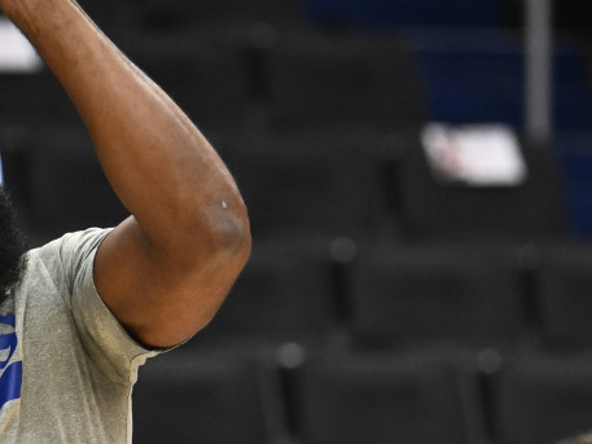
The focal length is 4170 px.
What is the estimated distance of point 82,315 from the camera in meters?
4.22

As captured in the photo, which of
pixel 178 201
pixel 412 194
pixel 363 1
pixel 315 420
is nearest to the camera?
pixel 178 201

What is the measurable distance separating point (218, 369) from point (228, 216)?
7.47 metres

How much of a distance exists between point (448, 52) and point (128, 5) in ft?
6.38

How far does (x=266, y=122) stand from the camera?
14407 mm

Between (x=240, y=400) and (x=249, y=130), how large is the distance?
2777 millimetres

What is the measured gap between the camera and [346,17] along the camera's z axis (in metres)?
17.0

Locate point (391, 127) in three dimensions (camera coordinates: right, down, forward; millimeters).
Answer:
(336, -332, 14645)

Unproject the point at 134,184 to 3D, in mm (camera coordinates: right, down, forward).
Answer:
(-154, -36, 3970)

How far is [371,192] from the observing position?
13.7 m

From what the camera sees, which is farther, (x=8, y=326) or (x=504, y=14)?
(x=504, y=14)

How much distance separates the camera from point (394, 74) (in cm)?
1479

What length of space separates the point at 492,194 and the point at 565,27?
120 inches

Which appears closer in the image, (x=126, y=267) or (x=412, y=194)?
(x=126, y=267)

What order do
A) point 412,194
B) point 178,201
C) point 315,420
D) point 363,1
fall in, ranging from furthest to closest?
point 363,1
point 412,194
point 315,420
point 178,201

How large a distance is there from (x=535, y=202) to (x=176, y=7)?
1.89 m

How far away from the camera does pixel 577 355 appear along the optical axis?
41.4 ft

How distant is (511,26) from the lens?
17.1 metres

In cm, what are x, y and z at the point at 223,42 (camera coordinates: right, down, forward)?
(-25, -62, 1440)

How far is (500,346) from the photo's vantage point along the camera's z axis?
12.9 metres

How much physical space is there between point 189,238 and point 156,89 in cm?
19

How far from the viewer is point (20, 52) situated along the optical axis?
13.8 m

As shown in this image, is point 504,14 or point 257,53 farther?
point 504,14
